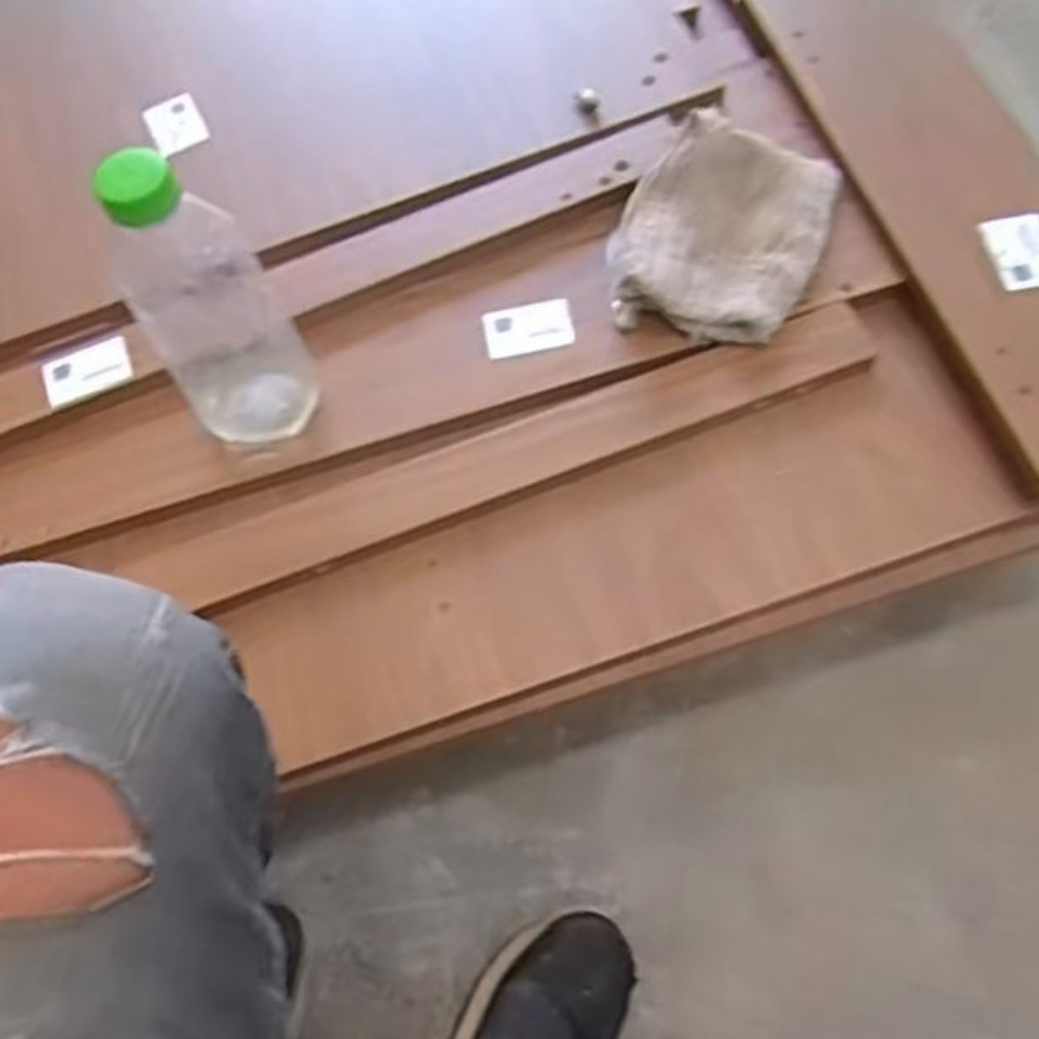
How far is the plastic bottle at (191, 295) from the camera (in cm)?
59.0
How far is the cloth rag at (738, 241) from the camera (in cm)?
68.5
